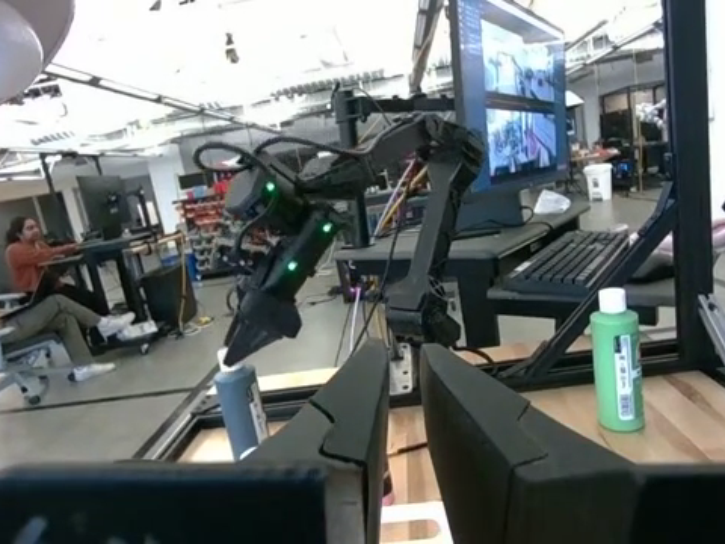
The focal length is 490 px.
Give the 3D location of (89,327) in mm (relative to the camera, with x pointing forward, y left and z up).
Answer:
(3751, 2114, -427)

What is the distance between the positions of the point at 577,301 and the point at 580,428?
0.305m

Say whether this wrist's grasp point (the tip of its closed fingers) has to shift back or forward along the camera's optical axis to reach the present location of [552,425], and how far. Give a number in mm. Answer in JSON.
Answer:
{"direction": "back", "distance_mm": 42}

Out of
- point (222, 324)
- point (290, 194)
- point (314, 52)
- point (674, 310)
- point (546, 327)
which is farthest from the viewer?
point (314, 52)

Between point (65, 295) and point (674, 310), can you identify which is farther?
point (65, 295)

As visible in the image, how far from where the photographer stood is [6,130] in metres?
4.790

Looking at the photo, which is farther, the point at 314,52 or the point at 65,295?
the point at 314,52

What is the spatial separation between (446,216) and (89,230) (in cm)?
381.6

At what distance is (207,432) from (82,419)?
267.4 cm

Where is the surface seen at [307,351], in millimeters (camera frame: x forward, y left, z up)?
(3375, 381, -547)

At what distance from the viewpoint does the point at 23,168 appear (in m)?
4.848

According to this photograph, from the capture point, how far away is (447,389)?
0.083 meters

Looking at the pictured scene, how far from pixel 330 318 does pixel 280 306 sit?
3.559 meters

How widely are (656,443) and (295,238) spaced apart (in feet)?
1.497

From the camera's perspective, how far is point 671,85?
58.7cm

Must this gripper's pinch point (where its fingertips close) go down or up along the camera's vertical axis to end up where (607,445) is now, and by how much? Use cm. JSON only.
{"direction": "down", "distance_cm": 17.2}

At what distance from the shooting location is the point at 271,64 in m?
4.936

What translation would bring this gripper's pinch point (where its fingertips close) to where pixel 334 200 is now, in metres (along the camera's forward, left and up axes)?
(0.460, 0.042, 0.103)

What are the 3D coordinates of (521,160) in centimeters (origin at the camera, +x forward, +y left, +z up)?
(113.9, -37.0, 25.8)

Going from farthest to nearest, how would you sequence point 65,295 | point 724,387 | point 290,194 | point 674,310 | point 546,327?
1. point 65,295
2. point 546,327
3. point 674,310
4. point 724,387
5. point 290,194

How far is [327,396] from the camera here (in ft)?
0.254

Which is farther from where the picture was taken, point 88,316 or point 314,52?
point 314,52

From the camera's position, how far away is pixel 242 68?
194.58 inches

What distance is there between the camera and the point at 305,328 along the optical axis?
12.737 feet

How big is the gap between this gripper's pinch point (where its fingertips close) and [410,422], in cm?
58.6

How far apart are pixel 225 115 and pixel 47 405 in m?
3.262

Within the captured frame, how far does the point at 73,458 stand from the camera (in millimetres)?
2447
